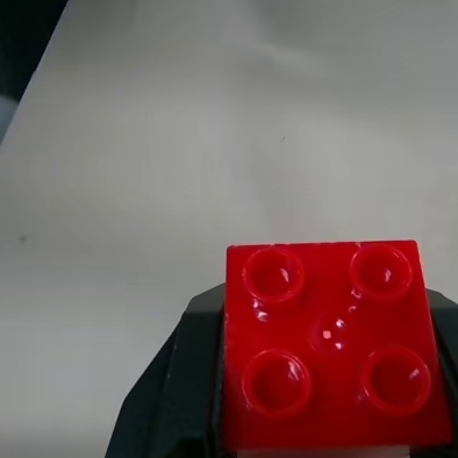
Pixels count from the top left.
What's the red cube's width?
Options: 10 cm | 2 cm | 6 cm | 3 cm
3 cm
